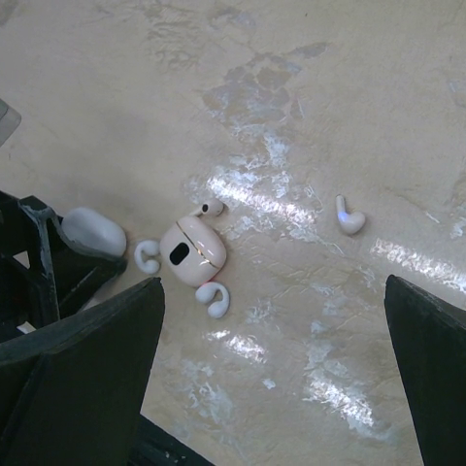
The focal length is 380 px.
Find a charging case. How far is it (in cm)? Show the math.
Pixel: (192, 248)
Edge pixels: (170, 228), (216, 274)
Size in pixels = √((216 − 170)² + (274 − 228)²) = 65 px
Actual size ≈ 5.2 cm
Distance from the camera = focal length × actual size / size in pixels = 380 × 5.2 / 65 = 30.4 cm
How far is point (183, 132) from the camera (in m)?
0.340
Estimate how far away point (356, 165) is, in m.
0.287
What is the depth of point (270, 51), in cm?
32.9
